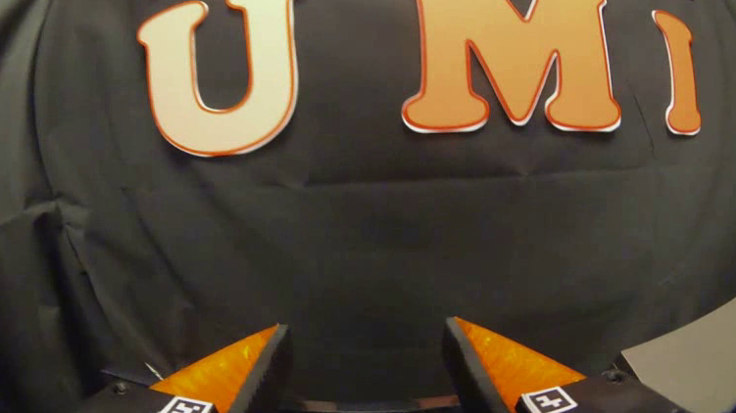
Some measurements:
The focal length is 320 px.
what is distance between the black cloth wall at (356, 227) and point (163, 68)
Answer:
They're about 461 millimeters apart.
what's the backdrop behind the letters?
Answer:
a dark, wrinkled sheet
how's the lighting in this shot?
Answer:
it's fairly dim, but the letters still show up clearly.
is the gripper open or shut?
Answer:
it's open, with a gap between the two fingers.
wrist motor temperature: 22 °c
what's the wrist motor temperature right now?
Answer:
22 °c
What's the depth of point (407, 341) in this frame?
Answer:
Its depth is about 542 millimeters.
